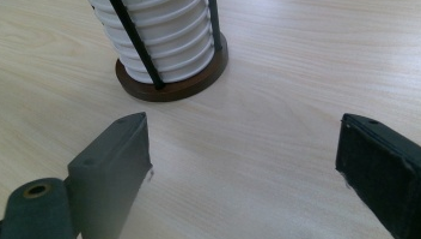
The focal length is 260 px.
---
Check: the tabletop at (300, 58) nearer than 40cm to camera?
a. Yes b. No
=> a
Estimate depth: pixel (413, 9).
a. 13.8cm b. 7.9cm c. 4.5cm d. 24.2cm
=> d
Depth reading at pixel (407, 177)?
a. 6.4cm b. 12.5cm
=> a
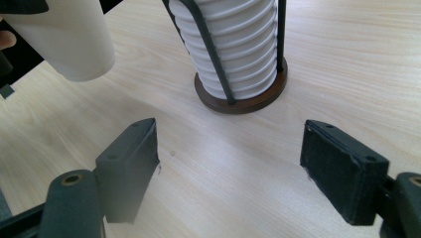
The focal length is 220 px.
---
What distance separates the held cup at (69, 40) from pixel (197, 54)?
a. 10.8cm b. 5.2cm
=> a
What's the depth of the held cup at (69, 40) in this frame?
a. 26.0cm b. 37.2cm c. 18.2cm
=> c
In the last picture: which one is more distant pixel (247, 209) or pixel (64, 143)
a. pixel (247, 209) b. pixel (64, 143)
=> b
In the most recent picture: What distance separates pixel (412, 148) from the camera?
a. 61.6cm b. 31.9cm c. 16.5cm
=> c
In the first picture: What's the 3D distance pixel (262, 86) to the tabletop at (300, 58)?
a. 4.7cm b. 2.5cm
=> a
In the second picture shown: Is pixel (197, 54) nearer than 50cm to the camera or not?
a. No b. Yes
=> b
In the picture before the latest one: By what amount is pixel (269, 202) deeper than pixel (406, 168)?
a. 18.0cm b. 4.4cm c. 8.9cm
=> c
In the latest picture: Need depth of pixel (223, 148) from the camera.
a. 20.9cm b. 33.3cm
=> a
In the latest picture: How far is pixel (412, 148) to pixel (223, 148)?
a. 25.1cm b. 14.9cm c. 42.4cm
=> b
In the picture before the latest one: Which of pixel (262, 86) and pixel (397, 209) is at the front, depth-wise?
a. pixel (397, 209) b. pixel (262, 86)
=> a
